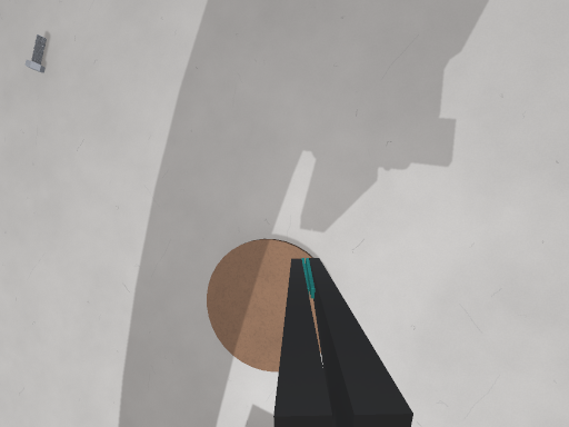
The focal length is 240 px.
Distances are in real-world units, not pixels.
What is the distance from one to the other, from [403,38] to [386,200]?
0.318ft

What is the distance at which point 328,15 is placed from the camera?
15.1cm

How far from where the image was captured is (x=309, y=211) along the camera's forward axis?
158 millimetres

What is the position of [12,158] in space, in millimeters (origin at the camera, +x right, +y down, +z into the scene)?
(-235, -47, 207)

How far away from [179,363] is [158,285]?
0.201ft

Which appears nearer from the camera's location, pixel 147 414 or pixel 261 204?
pixel 261 204

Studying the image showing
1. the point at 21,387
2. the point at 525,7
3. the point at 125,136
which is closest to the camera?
the point at 525,7

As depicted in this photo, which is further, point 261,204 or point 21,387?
point 21,387

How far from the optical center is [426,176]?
0.470 ft

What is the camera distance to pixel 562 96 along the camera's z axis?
12.9cm

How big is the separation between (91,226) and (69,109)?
96mm

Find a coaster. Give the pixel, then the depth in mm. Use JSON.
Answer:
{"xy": [253, 300], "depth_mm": 164}

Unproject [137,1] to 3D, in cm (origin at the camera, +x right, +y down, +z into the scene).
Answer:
(-10.9, -15.6, 17.7)

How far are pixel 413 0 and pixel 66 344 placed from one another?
14.08 inches

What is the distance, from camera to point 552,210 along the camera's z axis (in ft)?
0.431

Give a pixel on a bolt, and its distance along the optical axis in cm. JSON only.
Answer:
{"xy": [37, 55], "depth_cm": 19.0}

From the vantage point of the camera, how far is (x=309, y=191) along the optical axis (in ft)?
0.517

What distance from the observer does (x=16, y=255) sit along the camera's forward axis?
21.0 cm

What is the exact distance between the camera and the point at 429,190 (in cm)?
14.3
